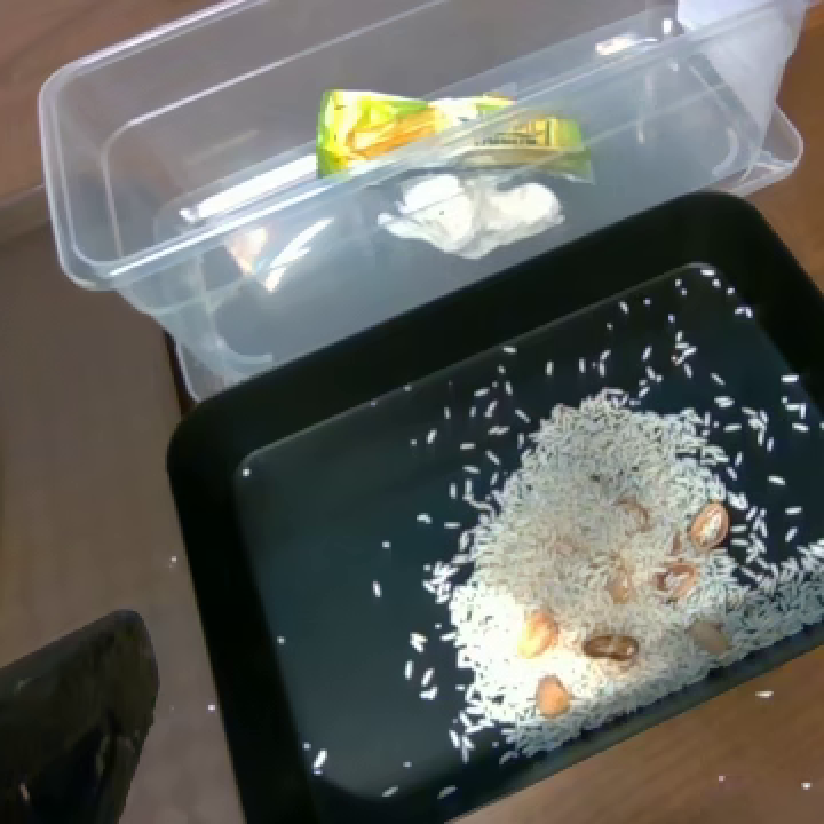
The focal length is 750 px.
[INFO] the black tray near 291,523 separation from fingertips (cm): 24.4
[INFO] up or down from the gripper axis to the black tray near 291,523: down
